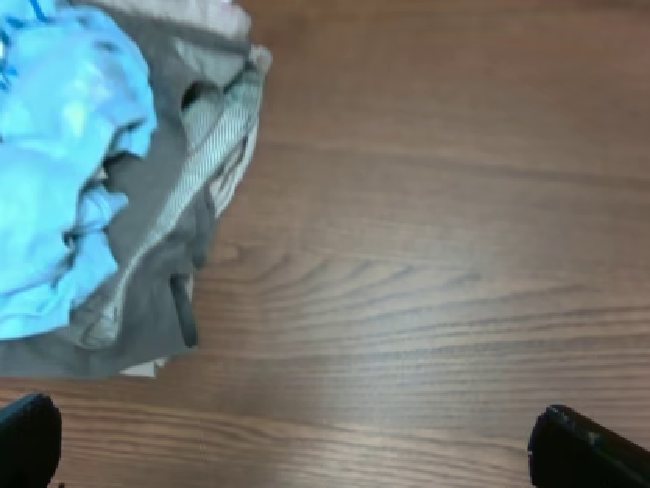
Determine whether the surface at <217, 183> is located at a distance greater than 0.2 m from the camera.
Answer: yes
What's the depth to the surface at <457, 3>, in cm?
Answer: 44.3 cm.
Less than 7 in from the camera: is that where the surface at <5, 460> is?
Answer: yes
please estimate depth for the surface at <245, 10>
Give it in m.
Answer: That's 0.429 m.
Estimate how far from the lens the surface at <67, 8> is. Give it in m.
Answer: Maybe 0.324 m.
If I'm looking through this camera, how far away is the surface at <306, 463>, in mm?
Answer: About 358 mm.
